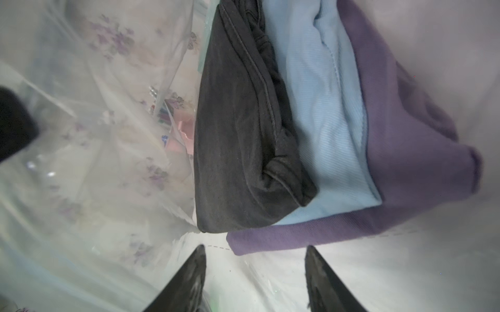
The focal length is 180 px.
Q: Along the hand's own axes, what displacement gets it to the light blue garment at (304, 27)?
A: right by 0.041 m, up by 0.110 m, forward by 0.106 m
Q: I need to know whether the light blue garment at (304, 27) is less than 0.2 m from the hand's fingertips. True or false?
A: true
